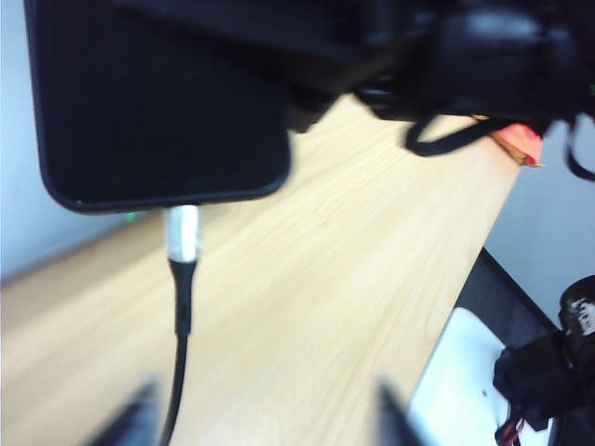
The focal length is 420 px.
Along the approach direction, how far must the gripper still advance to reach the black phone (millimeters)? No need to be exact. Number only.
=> 70
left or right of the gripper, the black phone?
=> left
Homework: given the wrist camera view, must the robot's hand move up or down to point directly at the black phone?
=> up
